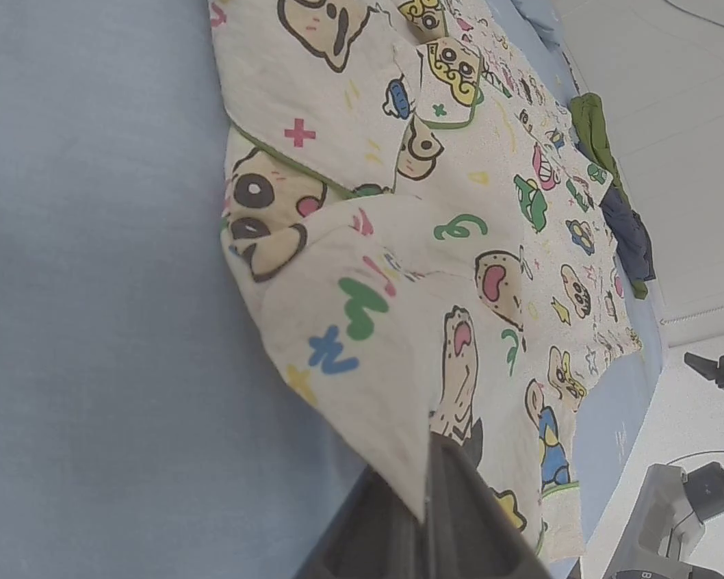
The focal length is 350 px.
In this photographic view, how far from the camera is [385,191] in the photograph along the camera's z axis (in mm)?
128

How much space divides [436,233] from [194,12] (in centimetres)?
11.5

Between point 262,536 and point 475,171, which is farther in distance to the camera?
point 475,171

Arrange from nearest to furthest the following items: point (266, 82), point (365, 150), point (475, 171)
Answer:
point (266, 82) < point (365, 150) < point (475, 171)

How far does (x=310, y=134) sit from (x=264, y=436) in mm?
86

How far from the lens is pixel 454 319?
11.2cm

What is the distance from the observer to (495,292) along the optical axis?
132 millimetres

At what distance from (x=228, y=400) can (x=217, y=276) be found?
3.0 cm

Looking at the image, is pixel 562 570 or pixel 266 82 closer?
pixel 266 82

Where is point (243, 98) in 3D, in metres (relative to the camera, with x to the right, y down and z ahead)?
(-0.036, -0.055, 0.095)

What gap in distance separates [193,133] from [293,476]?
0.310ft

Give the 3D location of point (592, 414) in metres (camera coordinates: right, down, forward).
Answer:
(0.184, 0.107, 0.246)

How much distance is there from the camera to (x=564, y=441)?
0.169 m

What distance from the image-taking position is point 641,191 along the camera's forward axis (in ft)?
2.765

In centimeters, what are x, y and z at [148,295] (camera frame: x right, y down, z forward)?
(-4.8, 0.2, 7.5)

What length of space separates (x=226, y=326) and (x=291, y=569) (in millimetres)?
64

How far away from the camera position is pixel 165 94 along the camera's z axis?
0.085 metres

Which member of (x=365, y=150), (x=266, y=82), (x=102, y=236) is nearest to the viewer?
(x=102, y=236)

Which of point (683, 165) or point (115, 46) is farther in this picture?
point (683, 165)

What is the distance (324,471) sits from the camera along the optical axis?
9.3 cm

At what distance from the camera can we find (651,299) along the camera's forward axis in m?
0.803

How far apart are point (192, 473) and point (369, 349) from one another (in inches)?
1.91

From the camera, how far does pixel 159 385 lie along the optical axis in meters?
0.073
